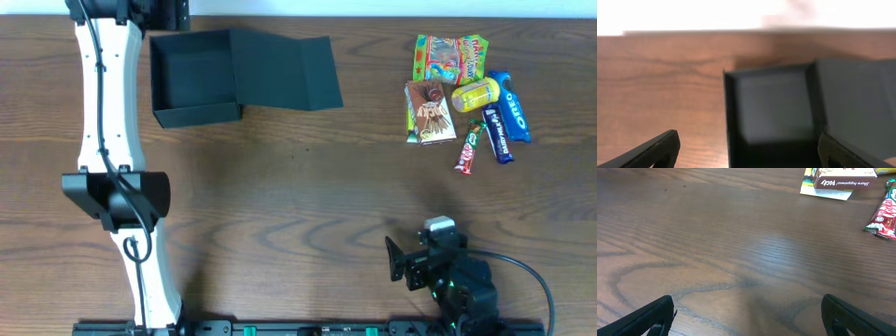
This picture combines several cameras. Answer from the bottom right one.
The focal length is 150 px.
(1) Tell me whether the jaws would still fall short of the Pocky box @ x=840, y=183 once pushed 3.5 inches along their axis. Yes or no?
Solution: yes
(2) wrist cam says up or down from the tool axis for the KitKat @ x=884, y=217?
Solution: up
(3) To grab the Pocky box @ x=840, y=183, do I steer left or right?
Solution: right
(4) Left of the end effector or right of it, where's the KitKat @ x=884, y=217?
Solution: right
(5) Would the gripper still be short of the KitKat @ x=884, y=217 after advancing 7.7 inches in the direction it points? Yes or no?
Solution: no
